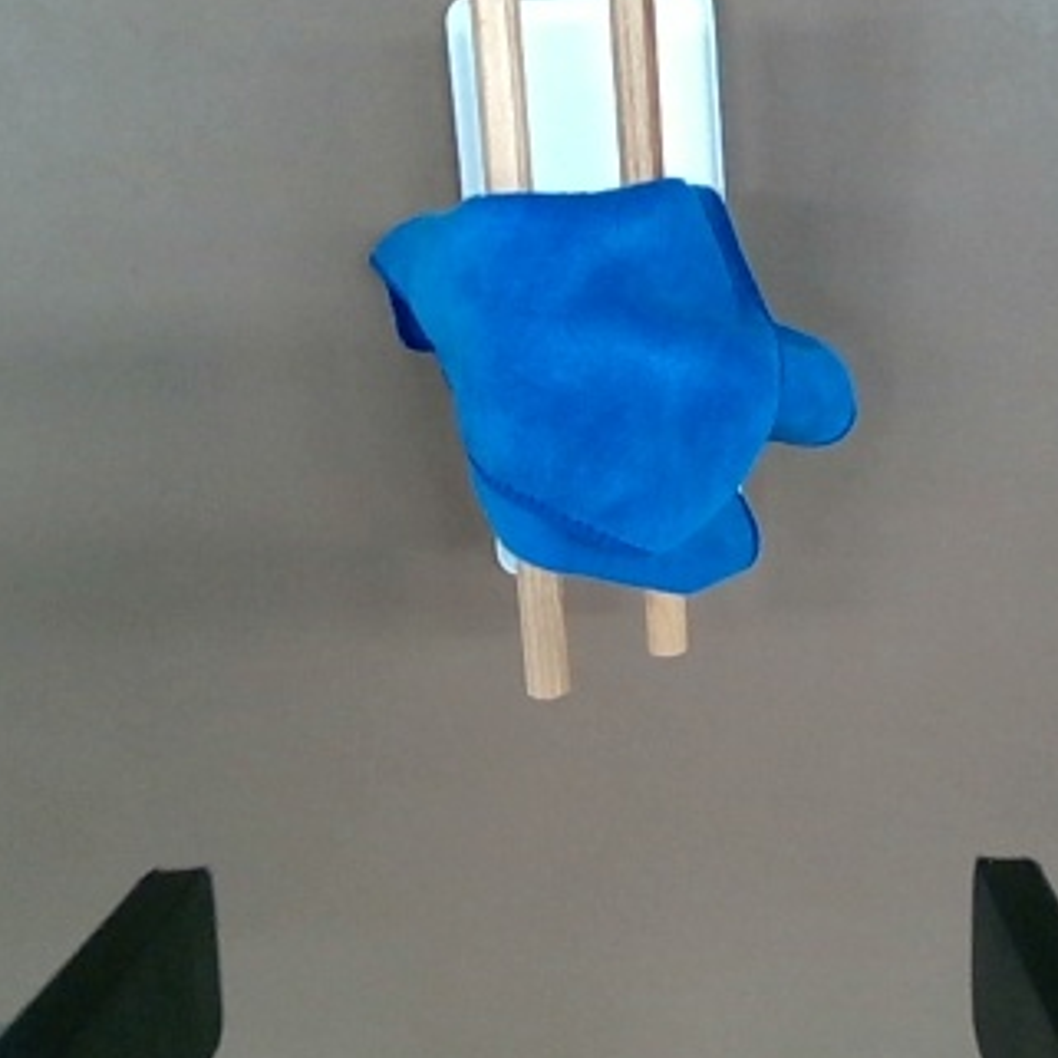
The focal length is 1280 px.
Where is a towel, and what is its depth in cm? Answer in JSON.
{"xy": [611, 347], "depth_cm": 39.8}
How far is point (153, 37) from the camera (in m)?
0.508
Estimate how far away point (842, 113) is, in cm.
51.8
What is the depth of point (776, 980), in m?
0.599
